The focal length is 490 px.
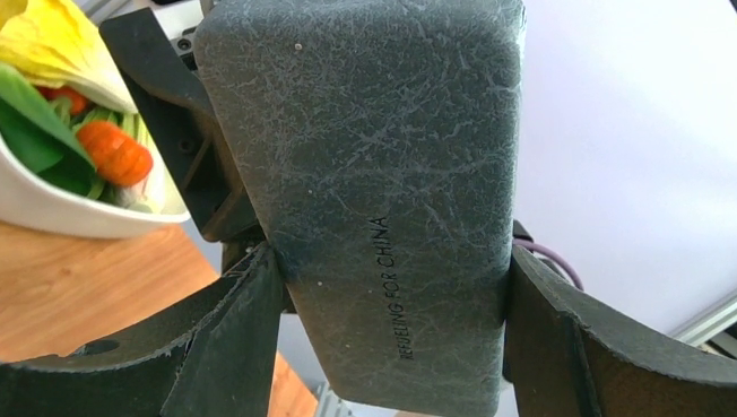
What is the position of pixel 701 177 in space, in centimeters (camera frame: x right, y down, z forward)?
(56.0, -5.1, 78.0)

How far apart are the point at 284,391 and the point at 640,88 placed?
744 millimetres

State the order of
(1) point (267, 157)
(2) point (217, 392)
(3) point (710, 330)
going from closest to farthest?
(2) point (217, 392), (1) point (267, 157), (3) point (710, 330)

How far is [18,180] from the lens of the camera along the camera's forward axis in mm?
456

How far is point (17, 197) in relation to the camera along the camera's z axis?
0.473 meters

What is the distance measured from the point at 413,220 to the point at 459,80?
1.44 inches

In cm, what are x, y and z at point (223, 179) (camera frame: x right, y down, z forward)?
(-5.8, -1.2, 19.8)

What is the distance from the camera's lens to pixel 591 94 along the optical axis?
2.528ft

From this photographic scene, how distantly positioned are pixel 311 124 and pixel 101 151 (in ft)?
1.673

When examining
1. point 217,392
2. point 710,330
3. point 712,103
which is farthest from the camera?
point 710,330

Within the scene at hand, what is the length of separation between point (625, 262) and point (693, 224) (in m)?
0.131

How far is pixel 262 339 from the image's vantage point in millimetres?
114

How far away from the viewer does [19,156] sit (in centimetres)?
46.6

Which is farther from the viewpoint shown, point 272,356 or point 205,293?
point 272,356

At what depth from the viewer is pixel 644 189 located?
0.791m

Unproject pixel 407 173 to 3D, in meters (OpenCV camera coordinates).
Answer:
(0.008, -0.007, 0.103)

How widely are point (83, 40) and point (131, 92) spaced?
464mm

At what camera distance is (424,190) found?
0.105 meters

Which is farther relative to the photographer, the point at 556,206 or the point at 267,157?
the point at 556,206

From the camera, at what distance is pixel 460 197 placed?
0.105 meters

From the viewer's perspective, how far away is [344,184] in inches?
4.27

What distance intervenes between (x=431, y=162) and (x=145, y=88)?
0.133 m
